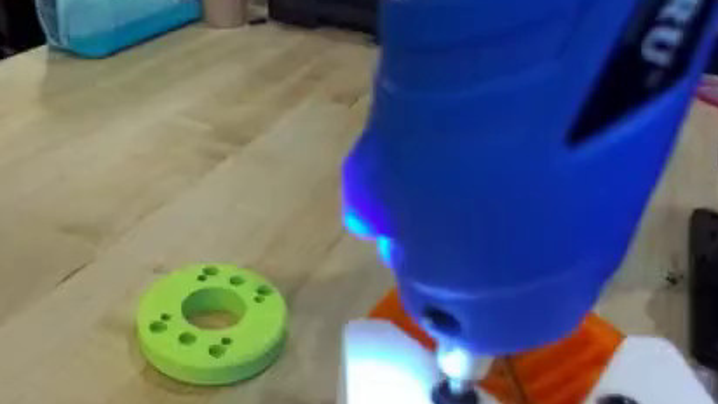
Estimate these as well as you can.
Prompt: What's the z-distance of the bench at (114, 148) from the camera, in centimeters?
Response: ~55.5 centimeters.

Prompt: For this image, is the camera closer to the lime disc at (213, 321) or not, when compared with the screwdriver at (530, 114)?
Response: No.

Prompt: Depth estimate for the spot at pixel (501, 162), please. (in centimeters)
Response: ~11.0 centimeters.

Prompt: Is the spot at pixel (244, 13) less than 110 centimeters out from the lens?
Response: Yes.

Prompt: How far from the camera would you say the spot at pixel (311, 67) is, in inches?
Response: ~30.5 inches.

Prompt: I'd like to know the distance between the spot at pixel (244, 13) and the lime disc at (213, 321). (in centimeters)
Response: ~59.6 centimeters.

